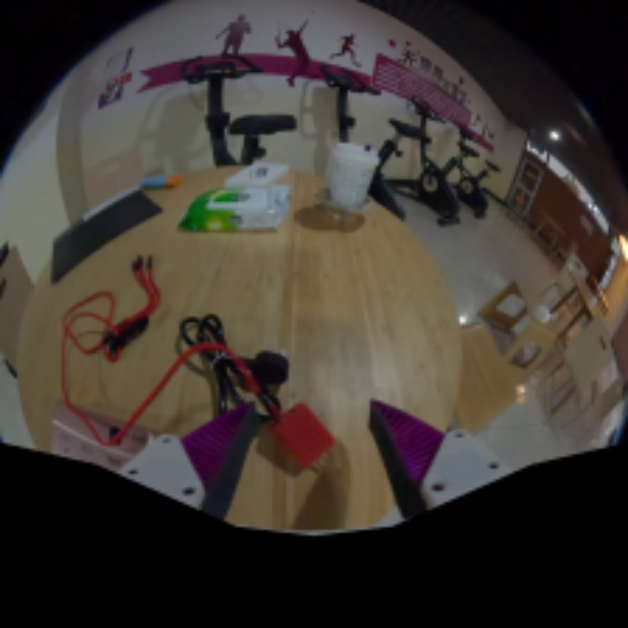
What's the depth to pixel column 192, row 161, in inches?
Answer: 59.3
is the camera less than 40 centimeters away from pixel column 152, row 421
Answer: yes
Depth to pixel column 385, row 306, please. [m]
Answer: 0.336
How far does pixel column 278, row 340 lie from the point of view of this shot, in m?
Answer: 0.277
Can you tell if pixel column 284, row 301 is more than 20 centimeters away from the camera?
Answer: yes
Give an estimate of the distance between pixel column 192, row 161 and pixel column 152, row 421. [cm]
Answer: 205.0
